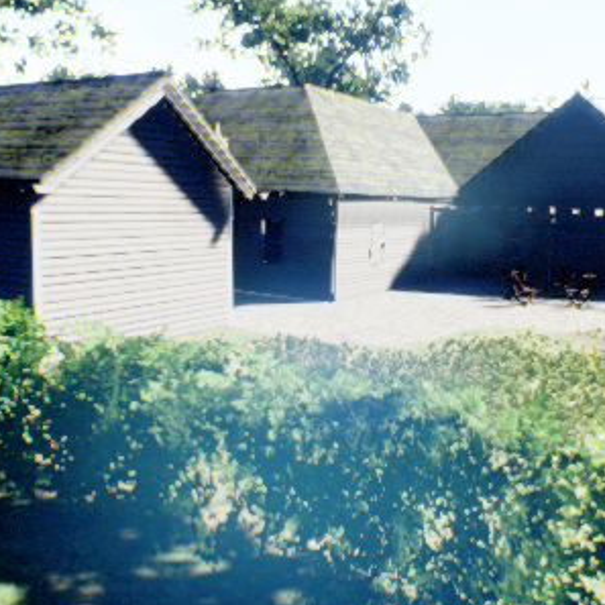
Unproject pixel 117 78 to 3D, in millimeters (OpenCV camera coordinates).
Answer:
(-3942, -4886, 14504)

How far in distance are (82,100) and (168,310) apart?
4.82 meters

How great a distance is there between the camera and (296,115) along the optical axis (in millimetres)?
24929

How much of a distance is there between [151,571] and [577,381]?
344 inches

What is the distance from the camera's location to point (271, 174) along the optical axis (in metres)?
22.3

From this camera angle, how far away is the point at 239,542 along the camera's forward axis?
545cm

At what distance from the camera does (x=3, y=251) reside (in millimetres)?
13156

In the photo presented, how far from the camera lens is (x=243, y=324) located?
1711 centimetres

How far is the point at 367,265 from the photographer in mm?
22290

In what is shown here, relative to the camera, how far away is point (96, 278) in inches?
540

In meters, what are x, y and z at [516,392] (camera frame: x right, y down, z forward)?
(3.82, 1.58, 11.30)

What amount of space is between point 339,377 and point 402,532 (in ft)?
5.28

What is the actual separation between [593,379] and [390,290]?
12.1 metres

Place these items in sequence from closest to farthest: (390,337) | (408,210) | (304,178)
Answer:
(390,337) → (304,178) → (408,210)

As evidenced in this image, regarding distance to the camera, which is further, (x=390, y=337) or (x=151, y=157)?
(x=390, y=337)

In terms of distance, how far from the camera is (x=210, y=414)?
575 centimetres

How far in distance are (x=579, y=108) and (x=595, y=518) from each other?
24676 millimetres

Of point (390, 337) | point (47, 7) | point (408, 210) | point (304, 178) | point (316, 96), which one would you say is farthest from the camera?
point (47, 7)

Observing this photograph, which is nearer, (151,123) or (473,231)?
(151,123)

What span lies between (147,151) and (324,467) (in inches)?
427

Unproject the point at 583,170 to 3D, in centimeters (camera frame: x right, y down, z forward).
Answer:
(1140, -539, 2497)

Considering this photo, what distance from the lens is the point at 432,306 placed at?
66.9ft

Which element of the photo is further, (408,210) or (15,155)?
(408,210)
